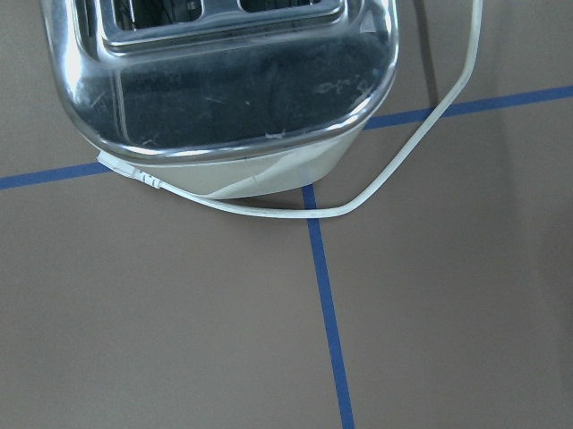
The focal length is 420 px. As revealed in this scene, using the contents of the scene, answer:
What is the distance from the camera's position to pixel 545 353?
35.0cm

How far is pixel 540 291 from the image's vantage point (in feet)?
1.157

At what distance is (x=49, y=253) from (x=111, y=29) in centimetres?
24.5

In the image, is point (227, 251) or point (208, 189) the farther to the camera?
point (227, 251)

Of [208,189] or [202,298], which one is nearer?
[208,189]

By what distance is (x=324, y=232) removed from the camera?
1.166 ft

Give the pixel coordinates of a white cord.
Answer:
(393, 170)

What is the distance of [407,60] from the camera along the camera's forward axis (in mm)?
364

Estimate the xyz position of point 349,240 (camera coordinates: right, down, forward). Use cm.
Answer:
(5.4, 2.1, 35.5)

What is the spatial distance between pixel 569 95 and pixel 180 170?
351 mm

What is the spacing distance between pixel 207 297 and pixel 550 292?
0.957ft

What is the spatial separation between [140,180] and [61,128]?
0.085 m

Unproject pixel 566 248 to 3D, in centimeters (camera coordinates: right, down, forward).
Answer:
(24.0, 2.8, 35.5)

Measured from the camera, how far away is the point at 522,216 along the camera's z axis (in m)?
0.356

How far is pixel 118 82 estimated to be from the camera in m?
0.175

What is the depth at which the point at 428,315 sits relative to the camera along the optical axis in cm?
35.2

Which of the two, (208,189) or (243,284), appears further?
(243,284)

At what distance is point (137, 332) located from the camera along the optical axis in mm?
351
